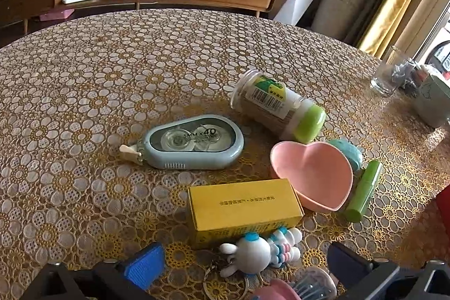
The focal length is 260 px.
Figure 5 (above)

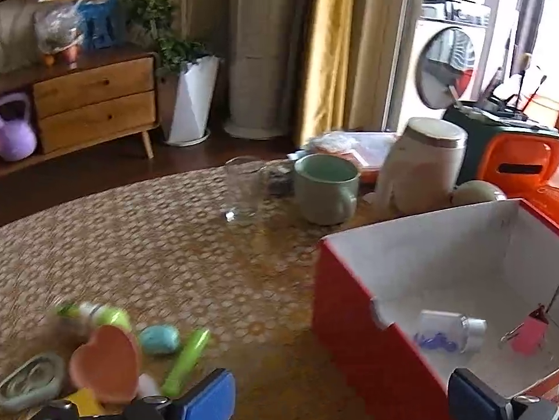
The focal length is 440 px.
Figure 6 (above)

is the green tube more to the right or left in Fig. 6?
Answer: left
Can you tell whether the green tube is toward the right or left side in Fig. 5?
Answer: right
